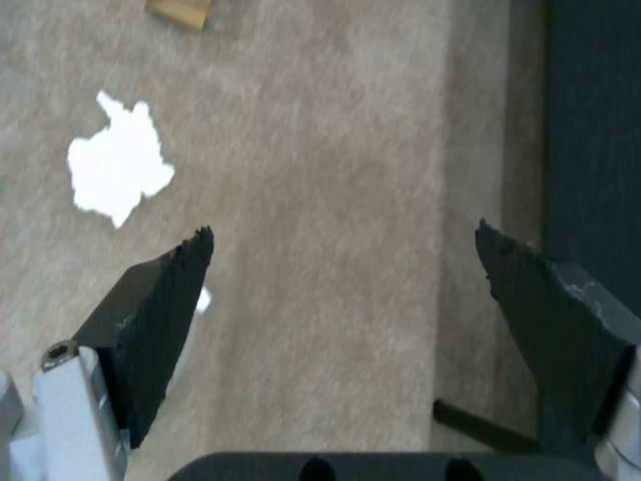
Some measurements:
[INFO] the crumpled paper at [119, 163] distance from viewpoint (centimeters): 38.6
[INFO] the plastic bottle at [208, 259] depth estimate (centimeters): Not in the image
